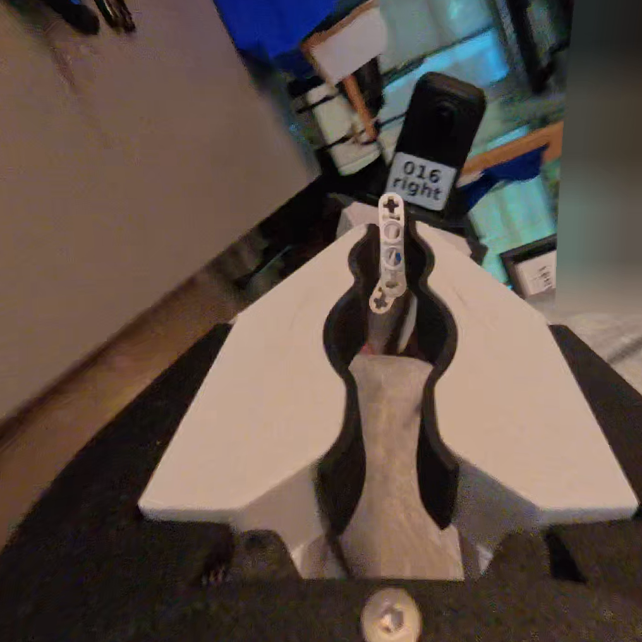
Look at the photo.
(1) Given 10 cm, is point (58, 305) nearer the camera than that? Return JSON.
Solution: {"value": false}
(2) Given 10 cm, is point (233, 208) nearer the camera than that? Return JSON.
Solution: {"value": false}
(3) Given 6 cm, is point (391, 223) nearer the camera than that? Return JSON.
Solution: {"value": false}
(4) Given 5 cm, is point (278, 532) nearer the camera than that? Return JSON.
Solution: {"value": false}
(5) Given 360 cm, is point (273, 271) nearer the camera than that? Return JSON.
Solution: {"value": true}
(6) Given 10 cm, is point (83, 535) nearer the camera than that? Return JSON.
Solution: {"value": true}
